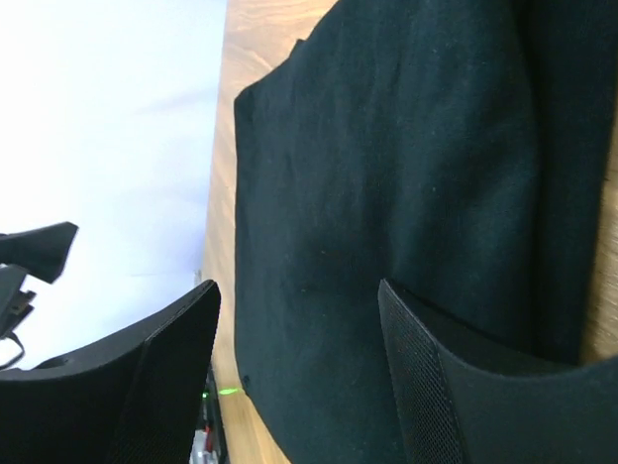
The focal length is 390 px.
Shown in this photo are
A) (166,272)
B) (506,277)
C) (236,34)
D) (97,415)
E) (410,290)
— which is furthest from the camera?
(166,272)

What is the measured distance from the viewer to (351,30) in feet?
0.527

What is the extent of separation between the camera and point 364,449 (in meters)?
0.147

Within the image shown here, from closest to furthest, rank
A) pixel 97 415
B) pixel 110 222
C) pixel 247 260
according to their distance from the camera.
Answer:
pixel 97 415, pixel 247 260, pixel 110 222

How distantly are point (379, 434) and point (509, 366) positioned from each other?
0.291ft

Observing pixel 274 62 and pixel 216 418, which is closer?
pixel 274 62

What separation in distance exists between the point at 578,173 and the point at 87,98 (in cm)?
62.0

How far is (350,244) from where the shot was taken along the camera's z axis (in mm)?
157

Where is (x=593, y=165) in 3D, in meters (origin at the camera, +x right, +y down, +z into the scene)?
(0.063, -0.015, 0.086)

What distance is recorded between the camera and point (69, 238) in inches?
16.27

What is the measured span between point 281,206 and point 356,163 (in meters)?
0.081

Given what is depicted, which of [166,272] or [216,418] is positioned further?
[166,272]

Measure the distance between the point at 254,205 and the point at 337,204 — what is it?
122 mm

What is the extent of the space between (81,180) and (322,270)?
0.567 m

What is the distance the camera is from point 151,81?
557 mm

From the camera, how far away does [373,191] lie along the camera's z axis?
144 mm

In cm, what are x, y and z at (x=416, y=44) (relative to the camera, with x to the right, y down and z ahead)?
(3.3, -5.8, 12.1)

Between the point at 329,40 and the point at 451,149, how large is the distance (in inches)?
3.99

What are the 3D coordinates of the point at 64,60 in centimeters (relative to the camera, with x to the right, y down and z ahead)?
(-32.7, -22.9, 52.4)

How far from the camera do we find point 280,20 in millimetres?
291

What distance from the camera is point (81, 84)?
0.541 metres

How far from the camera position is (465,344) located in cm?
8.5

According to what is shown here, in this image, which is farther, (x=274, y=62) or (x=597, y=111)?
(x=274, y=62)
